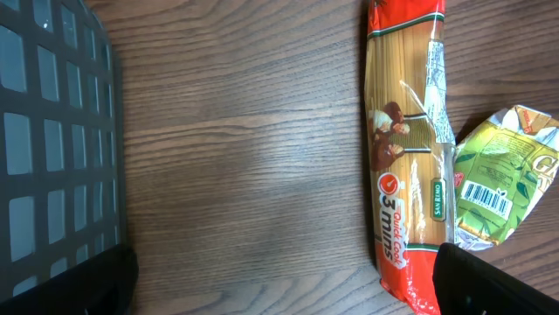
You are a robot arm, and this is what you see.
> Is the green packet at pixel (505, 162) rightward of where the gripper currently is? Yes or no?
Yes
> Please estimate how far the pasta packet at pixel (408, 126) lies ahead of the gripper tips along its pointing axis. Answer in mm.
142
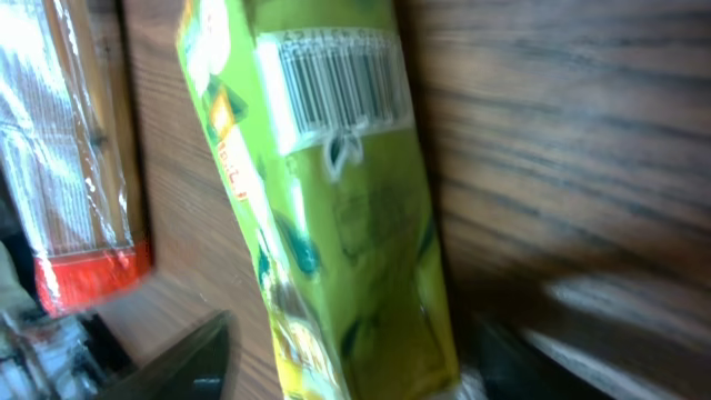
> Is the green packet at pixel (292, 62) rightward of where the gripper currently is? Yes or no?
No
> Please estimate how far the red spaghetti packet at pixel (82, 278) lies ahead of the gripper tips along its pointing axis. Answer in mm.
118
